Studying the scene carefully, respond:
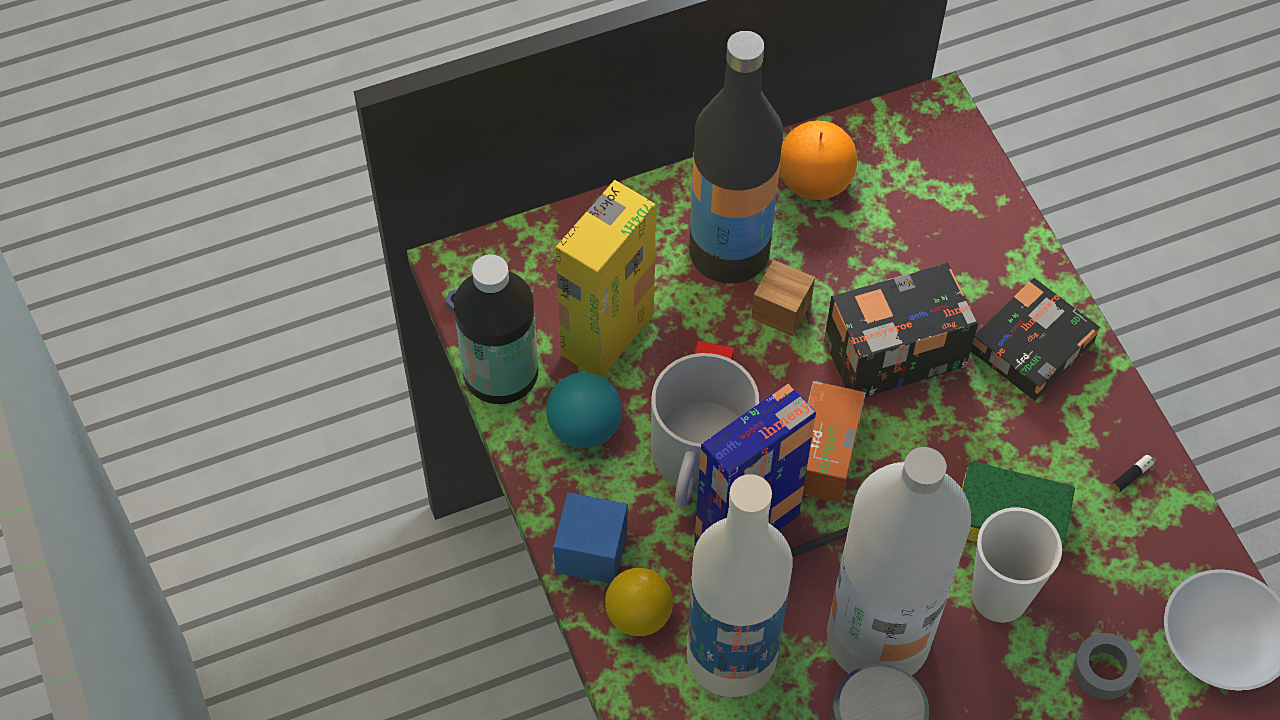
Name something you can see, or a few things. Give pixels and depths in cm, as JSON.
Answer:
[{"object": "cup", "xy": [1016, 557], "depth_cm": 173.7}, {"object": "bottle", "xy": [898, 564], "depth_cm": 151.4}]

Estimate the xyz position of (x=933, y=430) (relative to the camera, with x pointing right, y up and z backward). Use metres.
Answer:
(0.262, -0.063, -1.836)

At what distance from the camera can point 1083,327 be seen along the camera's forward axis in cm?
186.0

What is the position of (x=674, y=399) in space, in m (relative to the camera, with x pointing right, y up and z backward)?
(0.031, -0.035, -1.825)

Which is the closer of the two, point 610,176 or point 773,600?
point 773,600

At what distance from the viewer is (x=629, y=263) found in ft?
5.780

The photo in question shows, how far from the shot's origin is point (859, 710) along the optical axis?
158.6 centimetres

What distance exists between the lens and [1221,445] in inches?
101.98

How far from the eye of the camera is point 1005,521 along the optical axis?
5.559ft

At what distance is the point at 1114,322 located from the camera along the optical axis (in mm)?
2681

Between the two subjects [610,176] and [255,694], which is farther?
[255,694]

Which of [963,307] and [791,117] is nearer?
[963,307]

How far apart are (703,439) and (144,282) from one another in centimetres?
114.0

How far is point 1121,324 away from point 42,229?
1.431 metres

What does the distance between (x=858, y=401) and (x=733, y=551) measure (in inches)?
12.64

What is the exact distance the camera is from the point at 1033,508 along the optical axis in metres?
1.762

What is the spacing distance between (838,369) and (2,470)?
81.7 centimetres

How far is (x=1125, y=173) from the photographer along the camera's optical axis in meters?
2.802
